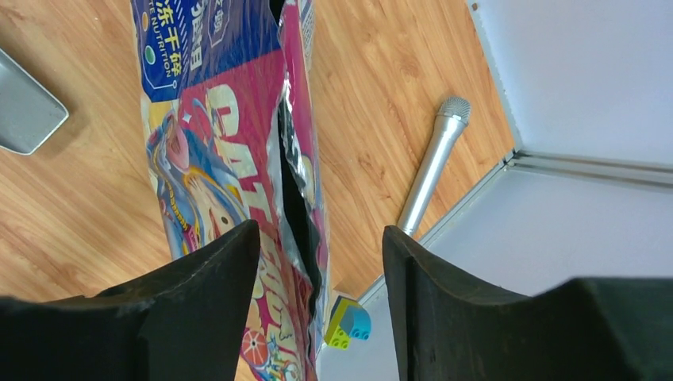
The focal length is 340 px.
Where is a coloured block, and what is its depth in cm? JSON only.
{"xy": [356, 321], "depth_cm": 44.5}
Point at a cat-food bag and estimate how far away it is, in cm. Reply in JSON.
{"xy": [228, 118], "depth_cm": 15.2}
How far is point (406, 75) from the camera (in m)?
0.49
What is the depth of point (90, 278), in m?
0.36
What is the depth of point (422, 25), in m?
0.49
